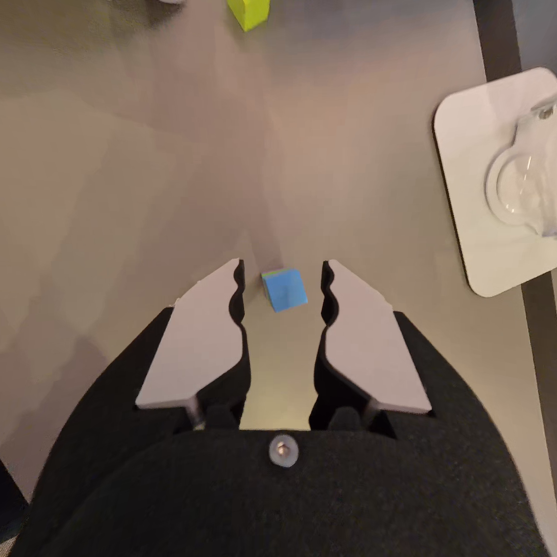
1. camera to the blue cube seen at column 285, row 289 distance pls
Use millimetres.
186mm
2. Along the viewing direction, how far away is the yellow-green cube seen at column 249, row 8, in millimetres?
202mm
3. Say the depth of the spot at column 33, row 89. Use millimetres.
200mm
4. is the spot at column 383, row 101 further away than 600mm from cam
No
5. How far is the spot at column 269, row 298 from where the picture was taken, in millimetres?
184mm
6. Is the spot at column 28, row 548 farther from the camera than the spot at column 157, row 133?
No
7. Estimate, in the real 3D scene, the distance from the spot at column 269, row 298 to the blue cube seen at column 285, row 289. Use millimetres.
14mm
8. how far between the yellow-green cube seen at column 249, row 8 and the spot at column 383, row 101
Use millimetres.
143mm
